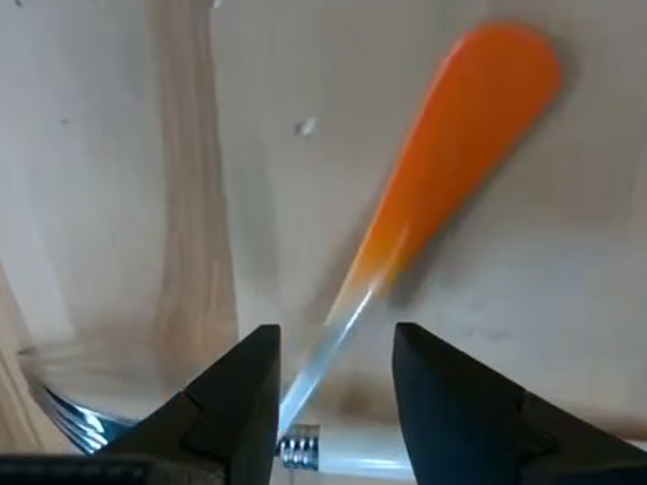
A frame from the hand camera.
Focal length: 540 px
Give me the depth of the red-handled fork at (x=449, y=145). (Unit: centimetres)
Its depth is about 8.9 centimetres.
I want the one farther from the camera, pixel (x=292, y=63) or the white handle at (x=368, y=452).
Looks like the white handle at (x=368, y=452).
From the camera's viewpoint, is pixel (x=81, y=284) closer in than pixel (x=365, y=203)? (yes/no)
no
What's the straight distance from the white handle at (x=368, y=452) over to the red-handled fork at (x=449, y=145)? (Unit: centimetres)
Somewhere around 7.4 centimetres.
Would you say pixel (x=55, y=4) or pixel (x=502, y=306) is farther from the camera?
Pixel (x=502, y=306) lies farther out.
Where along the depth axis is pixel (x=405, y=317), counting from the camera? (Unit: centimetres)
About 11.2 centimetres.
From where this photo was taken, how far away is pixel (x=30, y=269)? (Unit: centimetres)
12.1 centimetres or so.
